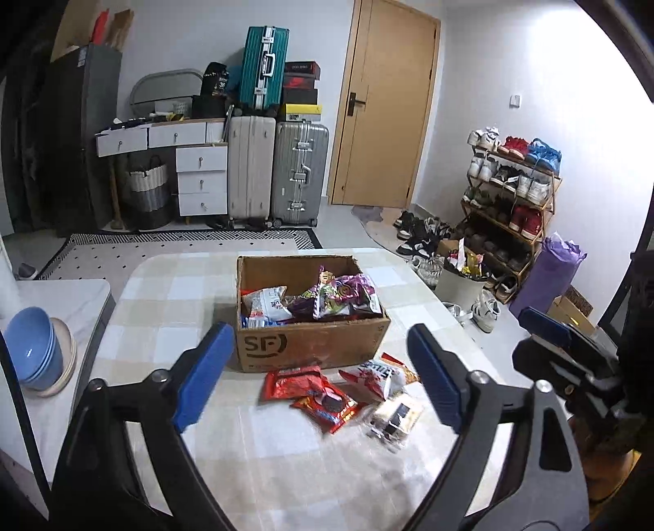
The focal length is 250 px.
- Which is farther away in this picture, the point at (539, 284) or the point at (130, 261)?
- The point at (130, 261) is deeper.
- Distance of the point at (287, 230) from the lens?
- Roughly 2.00 metres from the viewpoint.
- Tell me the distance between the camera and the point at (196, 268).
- It's roughly 0.53 metres from the lens.
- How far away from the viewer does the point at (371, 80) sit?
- 2.13 metres.
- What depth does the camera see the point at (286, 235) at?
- Depth: 1.91 metres.
